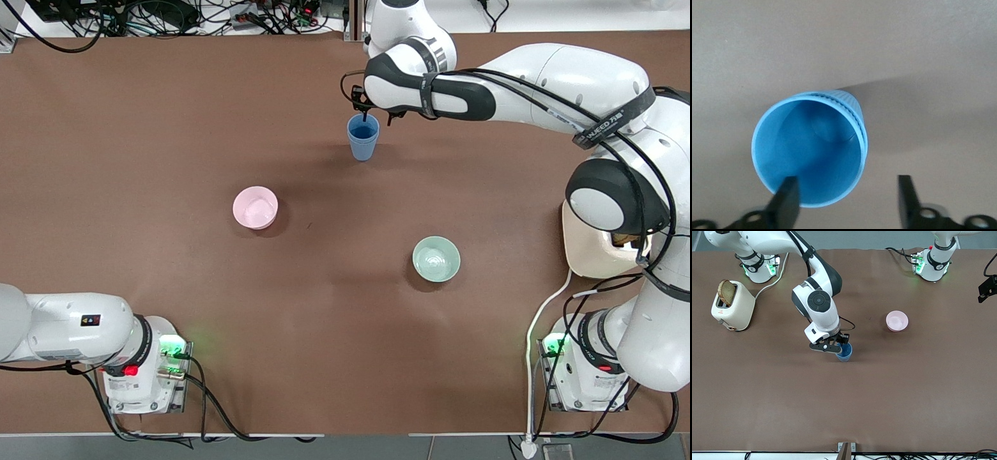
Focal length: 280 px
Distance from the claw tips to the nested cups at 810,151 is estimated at 11 cm.
